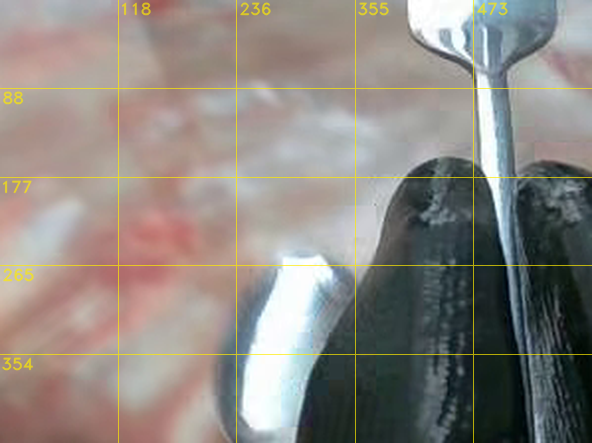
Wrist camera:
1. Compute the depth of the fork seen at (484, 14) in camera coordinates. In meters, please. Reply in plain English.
0.116 meters from the camera.
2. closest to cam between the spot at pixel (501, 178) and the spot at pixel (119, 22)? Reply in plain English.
The spot at pixel (501, 178).
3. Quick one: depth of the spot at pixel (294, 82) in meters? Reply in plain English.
0.358 meters, roughly.
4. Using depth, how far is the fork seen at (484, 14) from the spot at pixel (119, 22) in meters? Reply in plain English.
Best guess: 0.401 meters.
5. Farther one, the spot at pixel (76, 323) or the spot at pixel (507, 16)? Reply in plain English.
The spot at pixel (76, 323) is the more distant one.
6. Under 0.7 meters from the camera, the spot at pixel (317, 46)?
Yes
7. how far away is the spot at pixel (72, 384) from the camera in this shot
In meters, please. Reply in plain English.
It's roughly 0.227 meters from the lens.
